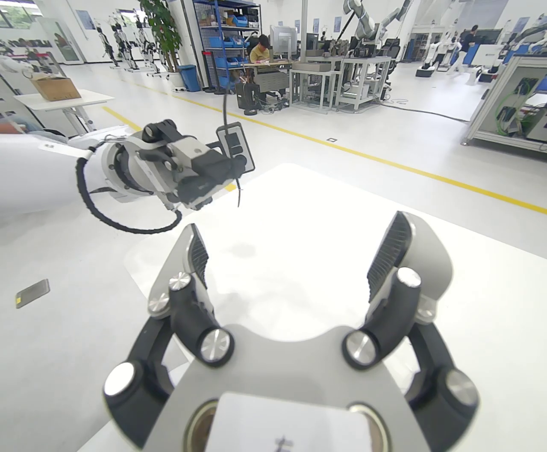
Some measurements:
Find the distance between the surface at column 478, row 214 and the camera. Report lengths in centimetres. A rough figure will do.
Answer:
153 cm
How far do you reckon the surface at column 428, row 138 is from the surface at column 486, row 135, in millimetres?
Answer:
576 mm
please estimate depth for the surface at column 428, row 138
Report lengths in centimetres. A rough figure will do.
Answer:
269 cm
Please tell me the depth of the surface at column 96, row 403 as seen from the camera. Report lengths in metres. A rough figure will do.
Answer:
0.78 m
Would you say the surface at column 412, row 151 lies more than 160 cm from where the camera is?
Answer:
yep
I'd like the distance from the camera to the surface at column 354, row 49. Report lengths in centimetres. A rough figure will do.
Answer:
330 cm
